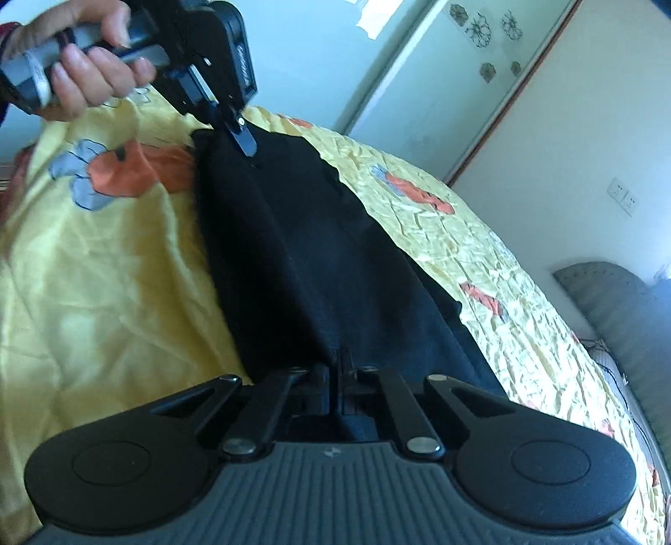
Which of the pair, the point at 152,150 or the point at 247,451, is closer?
the point at 247,451

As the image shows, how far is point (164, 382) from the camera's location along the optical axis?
135 millimetres

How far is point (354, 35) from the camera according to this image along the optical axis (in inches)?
28.63

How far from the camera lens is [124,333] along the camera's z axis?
0.139 meters

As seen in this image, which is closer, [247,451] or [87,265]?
[247,451]

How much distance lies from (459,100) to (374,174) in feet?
3.116

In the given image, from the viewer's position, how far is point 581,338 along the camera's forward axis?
108.1 cm

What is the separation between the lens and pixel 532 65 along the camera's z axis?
3.544 feet

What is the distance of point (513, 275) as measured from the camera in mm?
629

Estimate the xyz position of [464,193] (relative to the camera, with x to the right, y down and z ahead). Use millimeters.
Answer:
(693, -468, 1524)

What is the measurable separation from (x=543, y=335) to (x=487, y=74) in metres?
1.205

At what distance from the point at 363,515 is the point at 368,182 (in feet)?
1.625

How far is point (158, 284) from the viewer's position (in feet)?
0.555

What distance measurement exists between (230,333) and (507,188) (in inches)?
62.04

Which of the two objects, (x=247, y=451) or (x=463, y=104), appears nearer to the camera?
(x=247, y=451)

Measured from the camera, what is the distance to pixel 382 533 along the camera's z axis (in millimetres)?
34

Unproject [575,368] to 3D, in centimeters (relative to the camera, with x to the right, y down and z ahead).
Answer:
(48.0, 17.3, 47.1)
